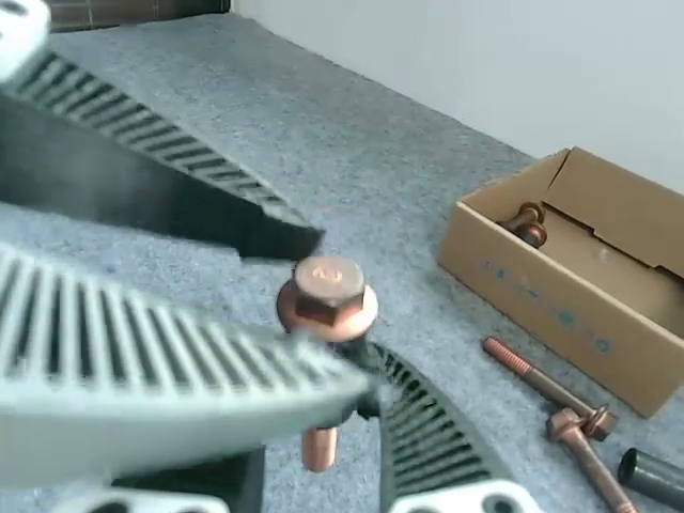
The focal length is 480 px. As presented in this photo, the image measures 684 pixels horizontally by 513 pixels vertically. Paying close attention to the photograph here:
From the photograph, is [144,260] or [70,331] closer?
[70,331]

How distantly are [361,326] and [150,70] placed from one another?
0.524 metres

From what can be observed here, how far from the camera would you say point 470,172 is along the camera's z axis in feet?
1.444

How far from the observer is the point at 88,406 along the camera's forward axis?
58mm

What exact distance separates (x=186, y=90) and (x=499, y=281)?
0.373m

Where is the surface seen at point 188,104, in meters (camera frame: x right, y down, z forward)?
(-0.161, -0.148, 0.469)

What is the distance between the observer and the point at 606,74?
0.412 meters

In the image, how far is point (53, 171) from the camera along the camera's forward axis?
0.092m

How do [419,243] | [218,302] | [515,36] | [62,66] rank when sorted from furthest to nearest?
[515,36] > [419,243] > [218,302] > [62,66]

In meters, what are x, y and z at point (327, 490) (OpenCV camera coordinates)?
(-0.012, 0.100, 0.208)

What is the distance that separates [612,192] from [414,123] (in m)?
0.212

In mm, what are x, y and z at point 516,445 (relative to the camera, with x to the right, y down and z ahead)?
(79, 92, 237)

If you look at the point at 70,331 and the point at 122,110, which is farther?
the point at 122,110

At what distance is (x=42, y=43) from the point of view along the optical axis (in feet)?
0.292

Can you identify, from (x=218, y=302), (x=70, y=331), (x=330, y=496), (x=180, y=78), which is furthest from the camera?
(x=180, y=78)

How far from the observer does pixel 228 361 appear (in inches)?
2.85

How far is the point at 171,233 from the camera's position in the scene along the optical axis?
107 millimetres

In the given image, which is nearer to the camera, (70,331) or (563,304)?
(70,331)

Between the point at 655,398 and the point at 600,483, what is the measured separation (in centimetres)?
6.0

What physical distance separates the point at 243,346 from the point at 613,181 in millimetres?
368

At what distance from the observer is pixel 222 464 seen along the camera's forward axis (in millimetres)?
82

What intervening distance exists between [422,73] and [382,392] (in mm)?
501

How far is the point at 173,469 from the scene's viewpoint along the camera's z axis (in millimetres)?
79
